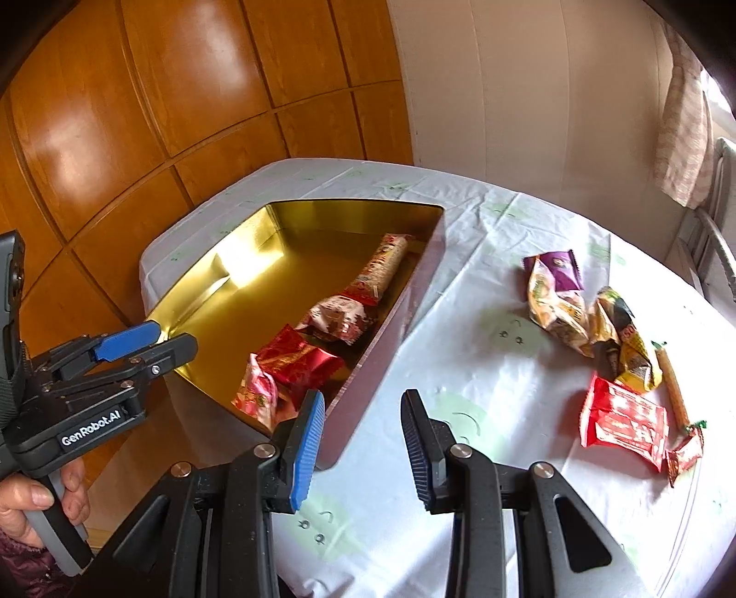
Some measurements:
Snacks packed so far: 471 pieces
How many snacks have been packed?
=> So far, 471 pieces have been packed.
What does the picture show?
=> Black robotic-style grippers are held over a table with a gold-lined box of wrapped snacks and more wrapped snacks beside it.
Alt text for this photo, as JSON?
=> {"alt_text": "Black grippers near a gold-lined box and wrapped snacks on a white tablecloth"}
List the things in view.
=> In view are black grippers, a hand, a gold-lined box, wrapped snacks, a covered table, wood panelling and a curtain.
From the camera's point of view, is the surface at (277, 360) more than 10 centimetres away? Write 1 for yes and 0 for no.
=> 1
